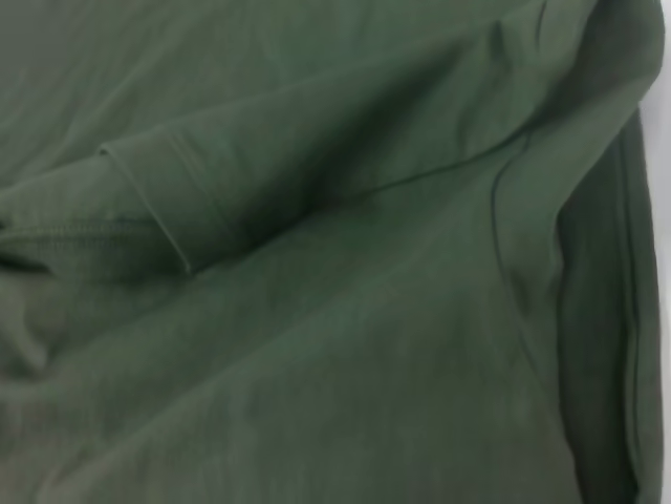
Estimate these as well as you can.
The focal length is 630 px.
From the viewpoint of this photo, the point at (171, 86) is 0.341 m away.
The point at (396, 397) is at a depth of 0.214 m.
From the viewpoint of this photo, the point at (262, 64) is 0.320 m away.
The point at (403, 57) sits 0.231 m from the camera.
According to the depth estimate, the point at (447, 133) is 0.239 m from the camera.
